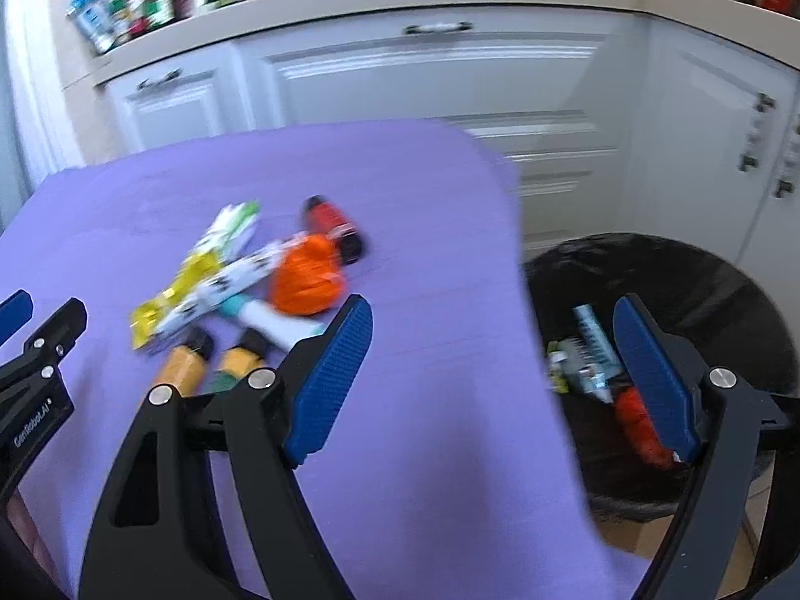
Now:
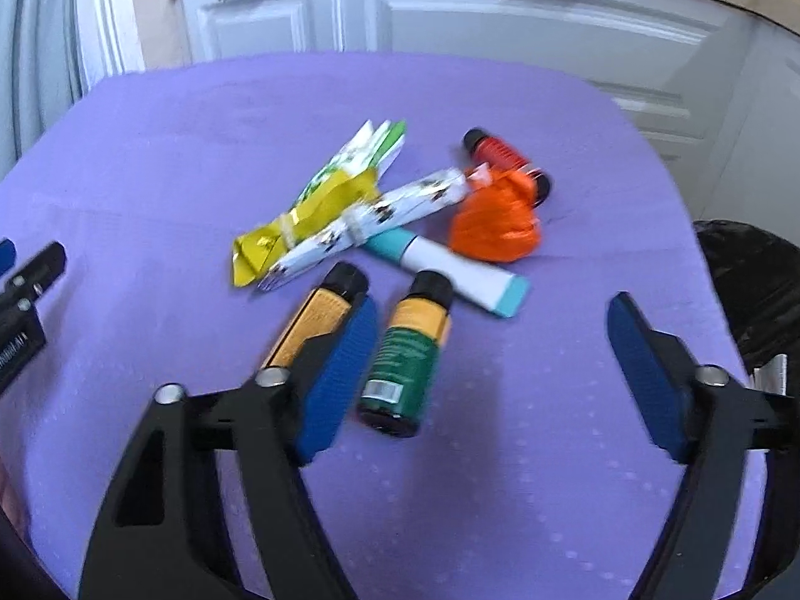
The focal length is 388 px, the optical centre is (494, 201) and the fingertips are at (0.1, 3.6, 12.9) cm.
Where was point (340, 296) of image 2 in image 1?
[193, 352]
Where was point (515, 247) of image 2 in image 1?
[314, 301]
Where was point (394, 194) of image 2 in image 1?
[230, 267]
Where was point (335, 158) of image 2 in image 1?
[199, 241]
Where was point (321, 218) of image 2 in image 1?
[183, 292]
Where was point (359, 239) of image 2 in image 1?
[212, 305]
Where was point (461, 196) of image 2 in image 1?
[279, 263]
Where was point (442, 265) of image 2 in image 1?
[262, 321]
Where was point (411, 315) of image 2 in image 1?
[228, 362]
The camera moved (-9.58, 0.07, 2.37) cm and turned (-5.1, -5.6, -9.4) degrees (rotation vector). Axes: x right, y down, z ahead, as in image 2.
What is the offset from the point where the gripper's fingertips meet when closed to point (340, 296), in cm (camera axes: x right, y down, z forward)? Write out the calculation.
In image 1: (193, 352)
Lens distortion: too large to triangulate
Depth ≈ 14.7 cm
Right of the camera ≈ -6.3 cm
Down from the camera ≈ 3.9 cm
From the fingertips = (right, down, depth) - fingertips = (-6.3, 3.9, 14.7) - (0.1, 3.6, 12.9) = (-6.4, 0.3, 1.8) cm
Between the fingers? no
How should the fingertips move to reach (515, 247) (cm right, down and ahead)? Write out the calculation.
In image 1: (314, 301)
Lens distortion: too large to triangulate
Depth ≈ 17.7 cm
Right of the camera = (x - centre x) × depth / focal length = (515 - 494) × 17.7 / 388 = 1.0 cm
Down from the camera = (y - centre y) × depth / focal length = (247 - 201) × 17.7 / 388 = 2.1 cm
From the fingertips = (right, down, depth) - fingertips = (1.0, 2.1, 17.7) - (0.1, 3.6, 12.9) = (0.9, -1.5, 4.8) cm
Between the fingers? no
